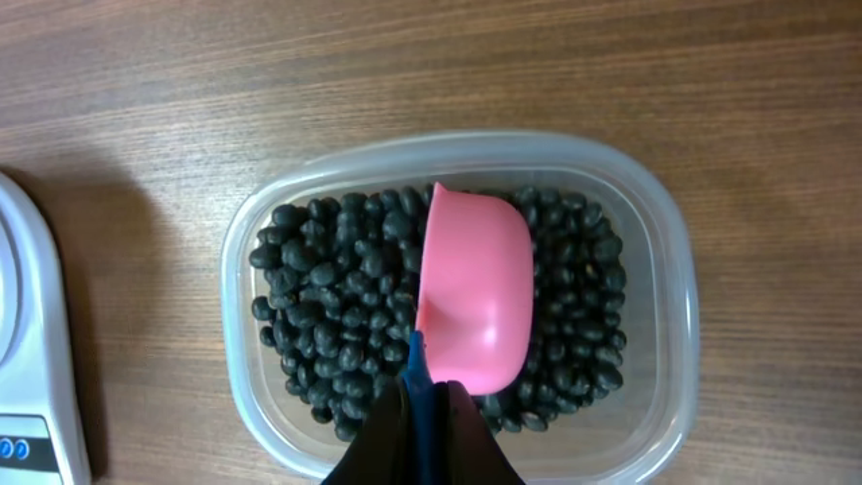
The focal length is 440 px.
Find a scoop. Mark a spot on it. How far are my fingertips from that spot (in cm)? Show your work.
Where the fingertips would meet: pixel (425, 401), depth ≈ 9.5 cm
Scoop: pixel (474, 318), depth ≈ 13.3 cm
Ahead = object depth - fingertip depth = 13.3 - 9.5 = 3.8 cm
Right of the fingertips ≈ 1.5 cm
Down from the fingertips ≈ -1.1 cm
Total distance = sqrt(ahead^2 + right^2 + down^2) = sqrt(3.8^2 + 1.5^2 + (-1.1)^2) = 4.2 cm
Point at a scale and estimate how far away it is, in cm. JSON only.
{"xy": [43, 451], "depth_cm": 26.5}
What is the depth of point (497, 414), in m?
0.163
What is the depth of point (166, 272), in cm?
26.0
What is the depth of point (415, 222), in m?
0.162
